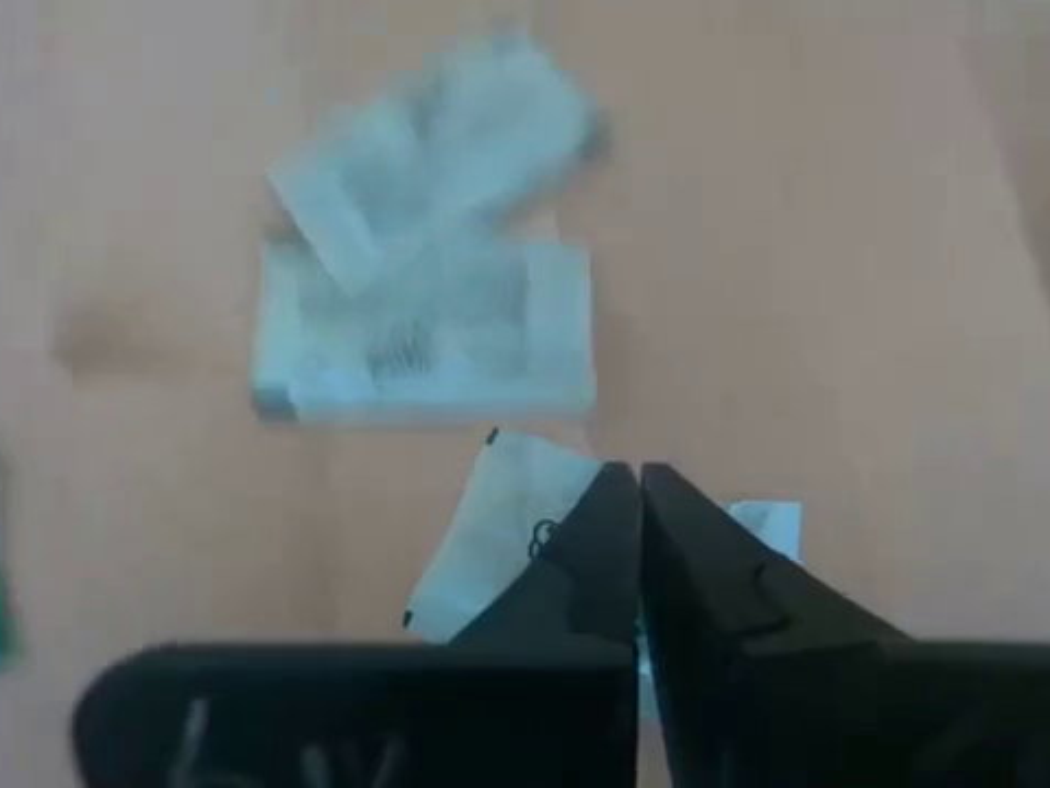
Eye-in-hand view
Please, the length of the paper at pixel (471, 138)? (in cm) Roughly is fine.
Around 6 centimetres long.
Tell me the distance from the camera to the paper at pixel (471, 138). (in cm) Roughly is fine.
14 centimetres from the camera.
